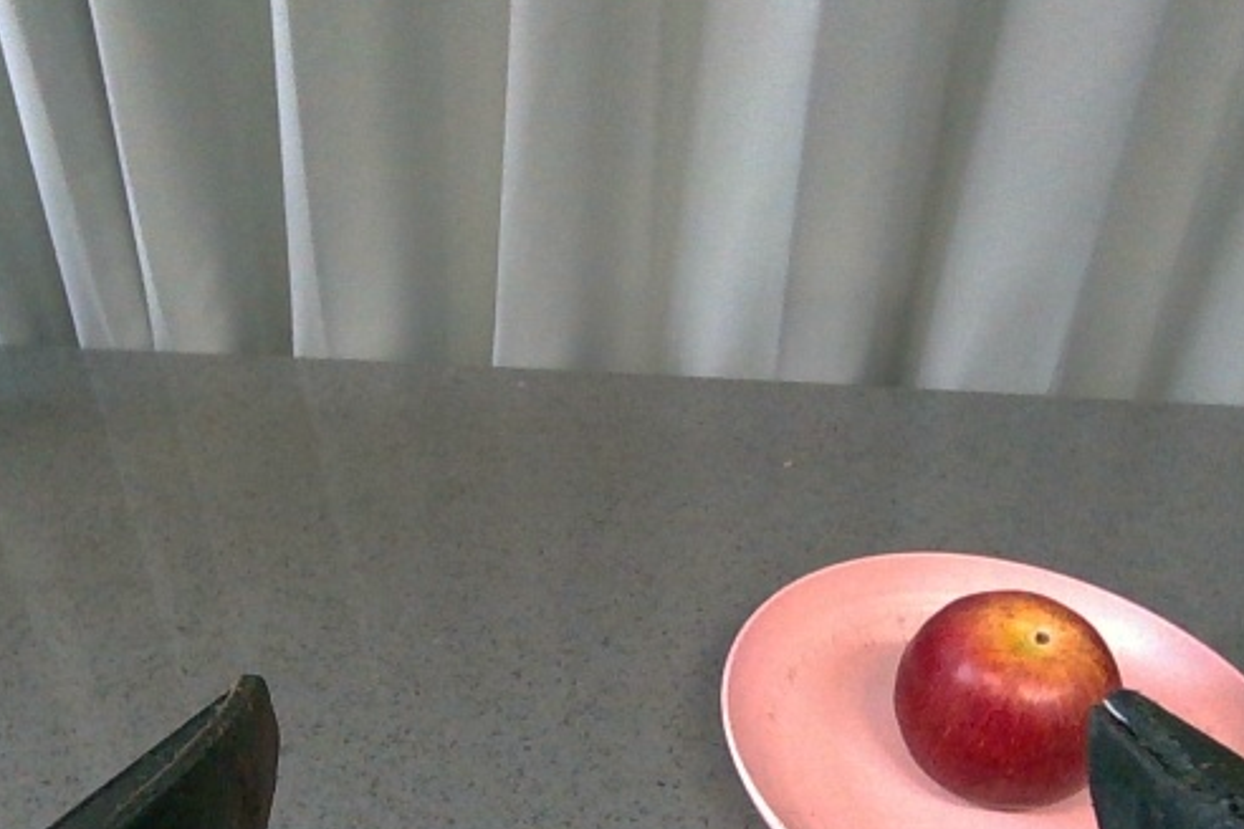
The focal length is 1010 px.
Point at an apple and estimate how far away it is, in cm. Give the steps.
Pixel: (1000, 676)
Opposite edges: (964, 798), (1039, 594)
Size in the image = √((1039 − 964)² + (798 − 594)²) = 217 px
Physical size ≈ 8.1 cm
Depth = focal length × physical size / size in the image = 1010 × 8.1 / 217 = 37.7 cm
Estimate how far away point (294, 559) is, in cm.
54.0
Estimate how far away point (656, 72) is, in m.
0.640
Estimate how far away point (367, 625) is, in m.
0.491
